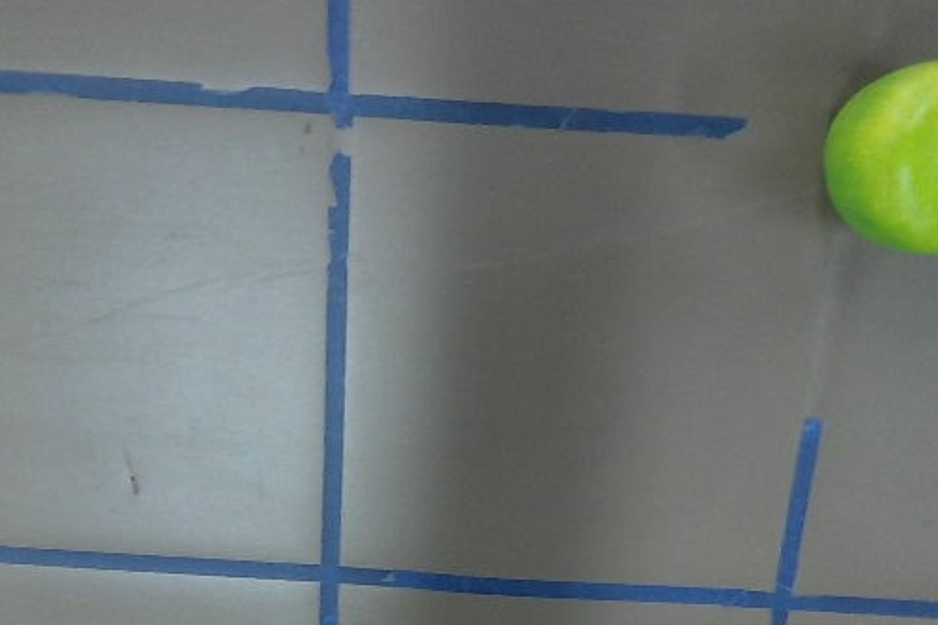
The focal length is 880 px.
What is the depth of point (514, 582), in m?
0.47
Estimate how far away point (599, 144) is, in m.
0.41
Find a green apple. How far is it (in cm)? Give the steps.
Pixel: (929, 148)
Endpoints: (928, 63), (928, 252)
Span in pixels = 252 - 63 = 189 px
True span ≈ 7.6 cm
Depth = focal length × true span / span in pixels = 880 × 7.6 / 189 = 35.4 cm
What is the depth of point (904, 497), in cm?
45.4
